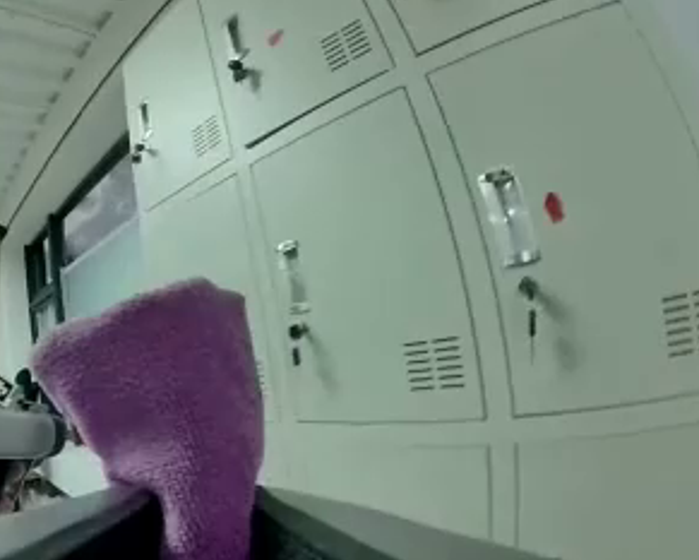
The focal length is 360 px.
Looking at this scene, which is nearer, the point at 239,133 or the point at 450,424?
the point at 450,424

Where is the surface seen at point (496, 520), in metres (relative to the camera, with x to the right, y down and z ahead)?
(0.211, 0.300, 0.439)

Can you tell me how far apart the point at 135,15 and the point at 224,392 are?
2.16 meters

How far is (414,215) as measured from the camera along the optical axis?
0.49m

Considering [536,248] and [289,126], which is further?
[289,126]

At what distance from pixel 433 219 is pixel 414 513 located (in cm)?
39.8

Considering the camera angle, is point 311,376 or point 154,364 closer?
point 154,364

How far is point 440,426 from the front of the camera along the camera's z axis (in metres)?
0.47

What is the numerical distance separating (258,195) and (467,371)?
0.41 metres

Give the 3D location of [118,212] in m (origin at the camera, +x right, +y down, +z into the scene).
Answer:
(-1.501, -0.491, 2.079)

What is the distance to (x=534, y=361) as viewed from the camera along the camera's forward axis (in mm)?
437

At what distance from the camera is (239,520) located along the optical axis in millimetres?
74

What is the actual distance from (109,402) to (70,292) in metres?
3.23

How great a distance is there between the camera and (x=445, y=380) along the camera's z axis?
1.563 ft

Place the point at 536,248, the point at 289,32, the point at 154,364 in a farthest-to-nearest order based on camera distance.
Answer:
the point at 289,32
the point at 536,248
the point at 154,364

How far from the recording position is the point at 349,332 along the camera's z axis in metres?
0.53

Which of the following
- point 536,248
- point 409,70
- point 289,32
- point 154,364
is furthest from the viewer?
point 289,32

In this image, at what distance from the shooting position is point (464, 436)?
462 mm

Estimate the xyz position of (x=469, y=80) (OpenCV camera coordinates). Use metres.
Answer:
(0.166, -0.251, 0.465)

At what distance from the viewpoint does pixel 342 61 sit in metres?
0.53

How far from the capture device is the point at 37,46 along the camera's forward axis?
4.382 feet

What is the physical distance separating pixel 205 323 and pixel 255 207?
1.780 feet

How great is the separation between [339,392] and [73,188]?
2945 millimetres
